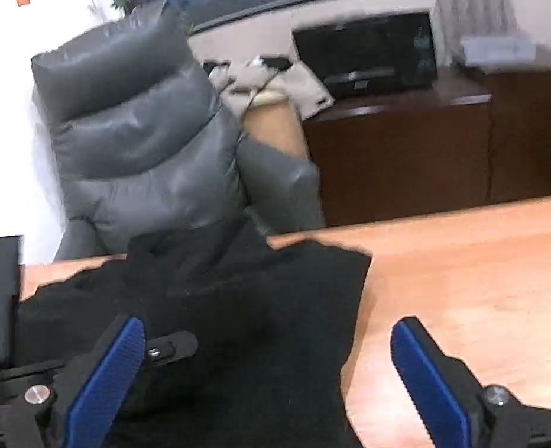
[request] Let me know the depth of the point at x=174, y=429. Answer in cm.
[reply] 24.4
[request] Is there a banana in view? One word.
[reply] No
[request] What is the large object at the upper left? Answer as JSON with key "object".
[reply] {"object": "grey padded armchair"}
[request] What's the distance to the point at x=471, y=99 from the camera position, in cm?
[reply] 105.2
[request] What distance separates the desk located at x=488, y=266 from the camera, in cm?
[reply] 33.0
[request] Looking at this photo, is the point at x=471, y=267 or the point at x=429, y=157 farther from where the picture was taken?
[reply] point at x=429, y=157
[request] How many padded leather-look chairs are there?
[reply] There is one padded leather-look chair.
